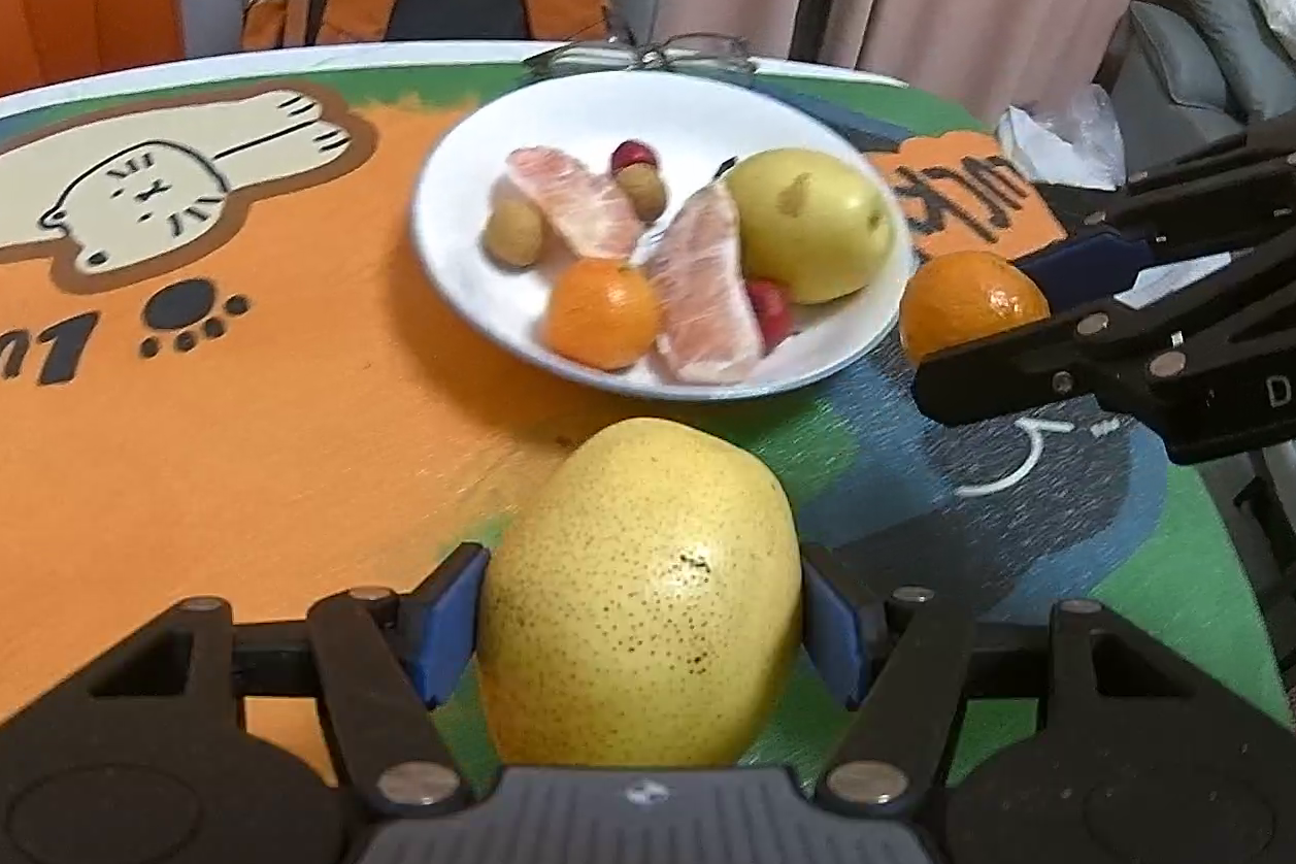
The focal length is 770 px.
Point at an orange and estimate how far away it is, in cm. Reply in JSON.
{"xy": [963, 296], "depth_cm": 16.9}
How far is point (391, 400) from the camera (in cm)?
27.7
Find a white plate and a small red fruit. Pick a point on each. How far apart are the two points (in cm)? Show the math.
White plate: pixel (700, 124), depth ≈ 36.7 cm
Small red fruit: pixel (768, 300), depth ≈ 28.7 cm
Offset across the image ≈ 9.8 cm
Depth offset = 36.7 − 28.7 = 8.0 cm
Total distance = √(offset across the image² + depth offset²) = √(9.8² + 8.0²) = 12.7 cm
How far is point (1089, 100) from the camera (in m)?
1.64
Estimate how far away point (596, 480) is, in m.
0.14
